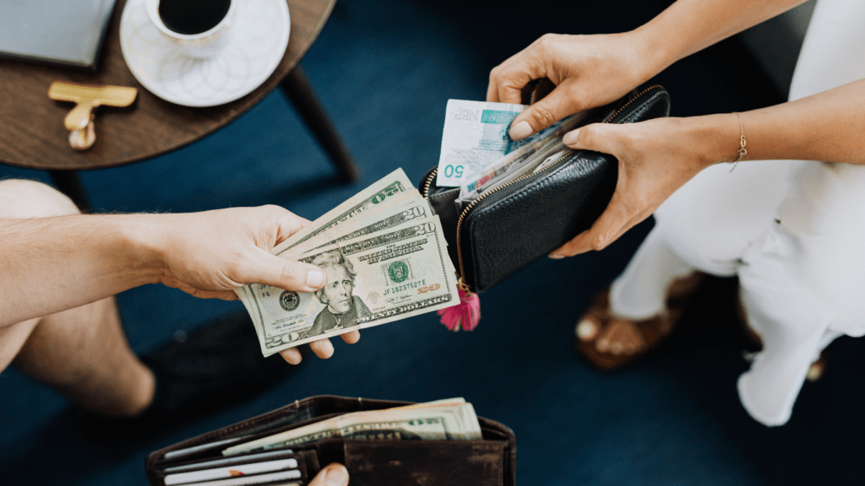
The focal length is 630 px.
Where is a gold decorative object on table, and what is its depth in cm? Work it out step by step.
Pixel: (87, 106)
Endpoints: (63, 122), (133, 88)
Apparent size = √((133 - 63)² + (122 - 88)²) = 78 px
True size ≈ 6.3 cm
Depth = focal length × true size / apparent size = 630 × 6.3 / 78 = 50.9 cm
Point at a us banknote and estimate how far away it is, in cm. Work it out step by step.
Pixel: (381, 426)
Endpoints: (222, 452), (476, 416)
Apparent size = √((476 - 222)² + (452 - 416)²) = 257 px
True size ≈ 17.2 cm
Depth = focal length × true size / apparent size = 630 × 17.2 / 257 = 42.2 cm
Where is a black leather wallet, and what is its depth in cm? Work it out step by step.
Pixel: (535, 202)
Endpoints: (453, 259), (669, 107)
Apparent size = √((669 - 453)² + (259 - 107)²) = 264 px
True size ≈ 18.7 cm
Depth = focal length × true size / apparent size = 630 × 18.7 / 264 = 44.6 cm
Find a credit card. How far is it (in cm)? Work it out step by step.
Pixel: (235, 472)
Endpoints: (165, 479), (296, 465)
Apparent size = √((296 - 165)² + (479 - 465)²) = 132 px
True size ≈ 8.8 cm
Depth = focal length × true size / apparent size = 630 × 8.8 / 132 = 42.0 cm
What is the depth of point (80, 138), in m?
0.510
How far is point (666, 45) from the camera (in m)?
0.481
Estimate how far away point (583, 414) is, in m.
0.691
